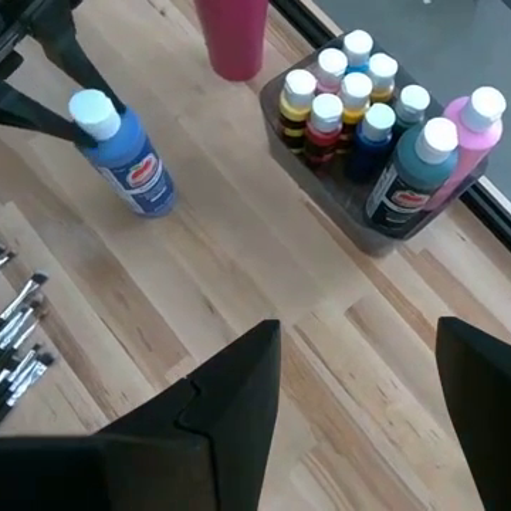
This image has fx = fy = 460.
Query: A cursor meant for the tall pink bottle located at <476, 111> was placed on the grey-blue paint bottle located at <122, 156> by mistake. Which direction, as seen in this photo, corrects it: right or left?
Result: right
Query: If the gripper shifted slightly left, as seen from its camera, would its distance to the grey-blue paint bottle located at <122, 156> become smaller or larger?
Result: smaller
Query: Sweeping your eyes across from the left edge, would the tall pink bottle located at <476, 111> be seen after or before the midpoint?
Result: after
